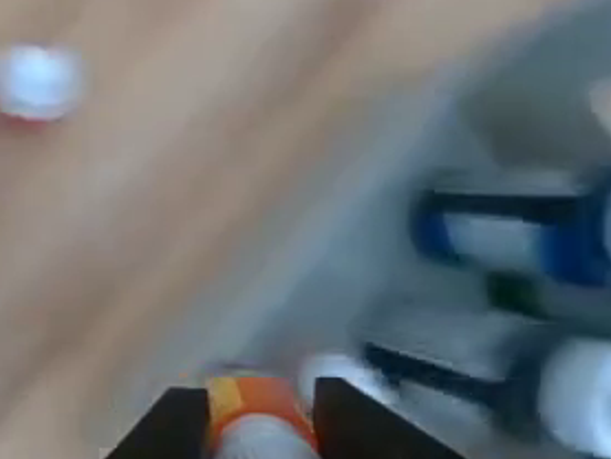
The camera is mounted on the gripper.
The distance from the camera to the point at [371, 3] is 24.4 centimetres.
Comparing how far the point at [356, 396] and the point at [296, 290] are from the camera, the nearer is the point at [356, 396].
The camera sees the point at [228, 252] at a depth of 22.7 centimetres.
Weighing the point at [504, 91] against the point at [537, 265] for camera distance, the nearer is the point at [537, 265].
In this image, the depth of the point at [398, 351] is roughly 22.2 centimetres.
The point at [537, 265] and the point at [398, 351] sit about 5.0 centimetres from each other.
The point at [371, 3] and the point at [356, 396] are 17.3 centimetres apart.
